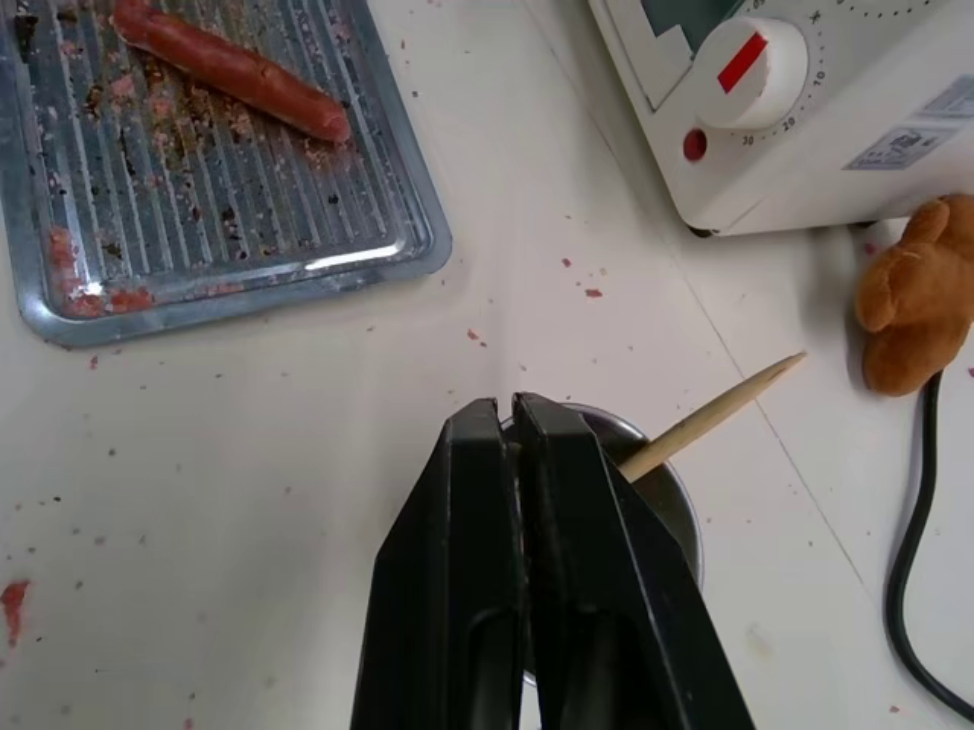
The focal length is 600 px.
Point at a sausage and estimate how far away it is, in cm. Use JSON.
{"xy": [210, 60], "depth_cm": 22.6}
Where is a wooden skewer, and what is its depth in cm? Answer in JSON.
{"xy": [705, 418], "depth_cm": 12.5}
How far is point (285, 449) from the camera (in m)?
0.210
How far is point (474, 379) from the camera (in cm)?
24.6
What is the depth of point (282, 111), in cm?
23.5
